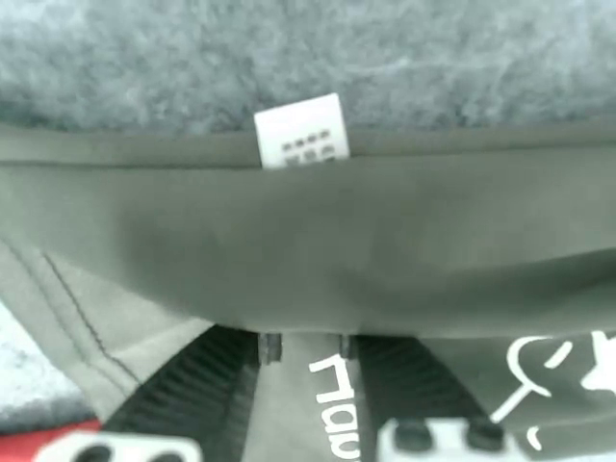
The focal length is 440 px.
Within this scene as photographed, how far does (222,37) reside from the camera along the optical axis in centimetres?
8.8

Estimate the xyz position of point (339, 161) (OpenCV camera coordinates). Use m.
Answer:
(0.009, -0.014, 0.096)

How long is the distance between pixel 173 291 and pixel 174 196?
27mm

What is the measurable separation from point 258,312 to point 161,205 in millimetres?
37

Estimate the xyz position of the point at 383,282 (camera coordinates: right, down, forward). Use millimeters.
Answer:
(21, 14, 109)

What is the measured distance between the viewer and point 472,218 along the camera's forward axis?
0.333 feet

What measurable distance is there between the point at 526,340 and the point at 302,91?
92 mm

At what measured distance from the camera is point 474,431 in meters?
0.08

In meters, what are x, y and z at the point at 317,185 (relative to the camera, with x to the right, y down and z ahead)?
(0.004, -0.009, 0.093)

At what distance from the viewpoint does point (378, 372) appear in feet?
0.34

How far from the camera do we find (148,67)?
0.299 ft

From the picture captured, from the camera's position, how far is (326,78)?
93mm

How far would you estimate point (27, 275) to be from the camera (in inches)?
4.37

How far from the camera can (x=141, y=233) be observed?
98 mm

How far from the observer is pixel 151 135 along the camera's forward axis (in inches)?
3.91

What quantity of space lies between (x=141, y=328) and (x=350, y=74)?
83 mm

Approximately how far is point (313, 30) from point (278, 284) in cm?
5.7

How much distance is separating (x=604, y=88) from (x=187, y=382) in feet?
0.37
